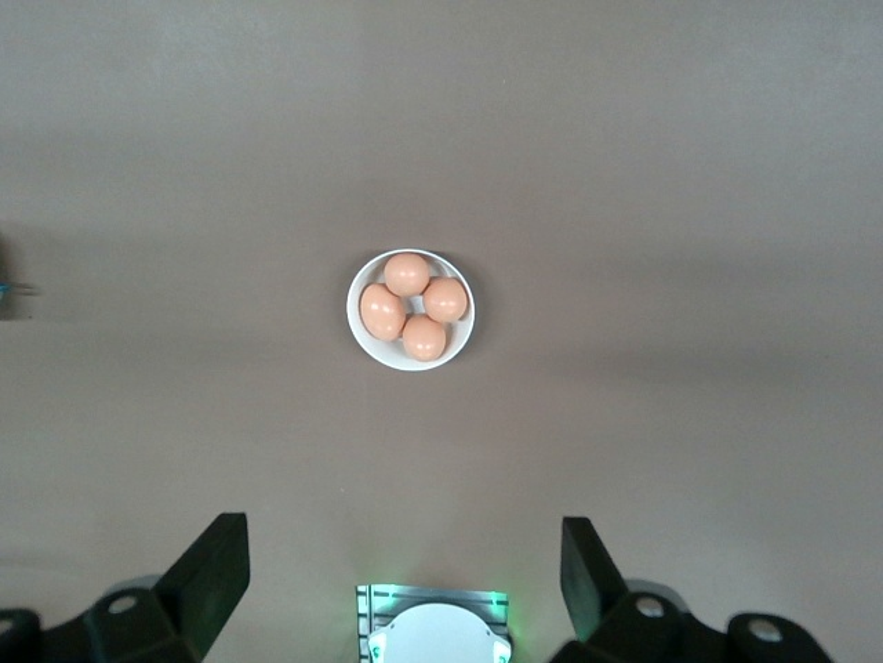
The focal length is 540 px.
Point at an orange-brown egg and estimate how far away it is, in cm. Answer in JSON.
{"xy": [381, 310], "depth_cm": 50.5}
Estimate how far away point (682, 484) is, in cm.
60.2
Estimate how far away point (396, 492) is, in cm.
62.7
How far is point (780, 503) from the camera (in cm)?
60.3
